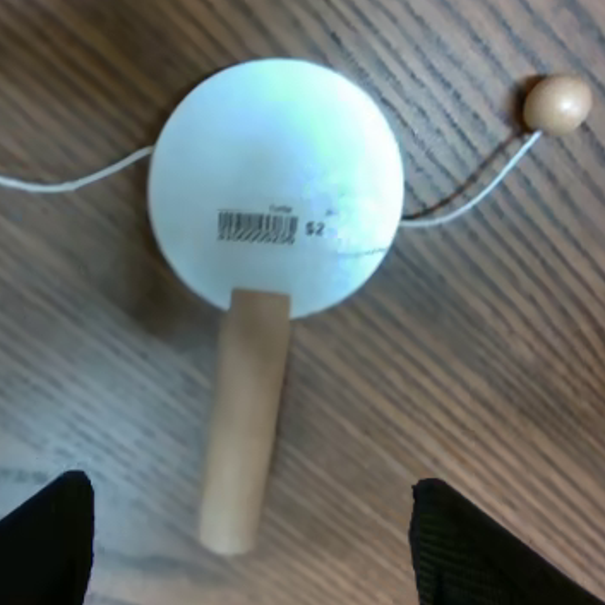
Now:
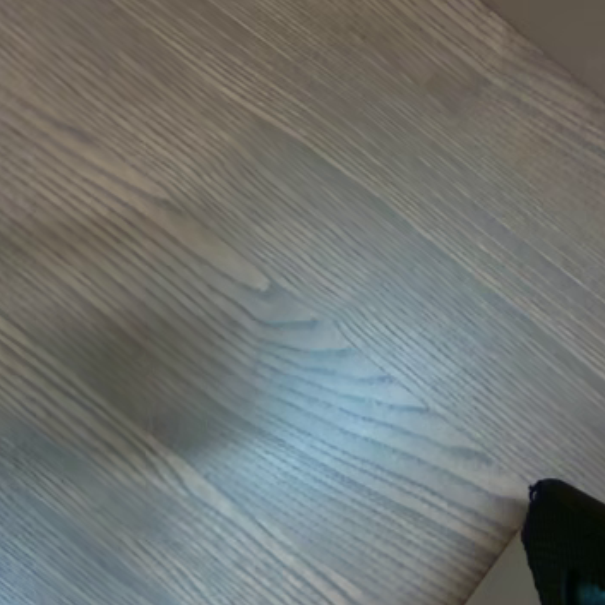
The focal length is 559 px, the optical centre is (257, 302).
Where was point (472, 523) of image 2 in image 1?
out of view
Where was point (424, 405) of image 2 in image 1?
out of view
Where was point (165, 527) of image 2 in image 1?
out of view
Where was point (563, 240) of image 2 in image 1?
out of view
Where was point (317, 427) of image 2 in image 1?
out of view
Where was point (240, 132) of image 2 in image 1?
out of view
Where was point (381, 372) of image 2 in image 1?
out of view
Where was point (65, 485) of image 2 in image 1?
out of view
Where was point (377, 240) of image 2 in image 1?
out of view
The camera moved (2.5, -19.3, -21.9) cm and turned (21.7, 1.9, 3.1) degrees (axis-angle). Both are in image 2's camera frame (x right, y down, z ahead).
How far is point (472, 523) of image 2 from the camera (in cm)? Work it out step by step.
Match in image 1: out of view, so can't triangulate
Estimated depth ≈ 36.2 cm
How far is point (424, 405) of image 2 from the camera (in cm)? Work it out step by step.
Match in image 1: out of view, so can't triangulate
Estimated depth ≈ 36.6 cm
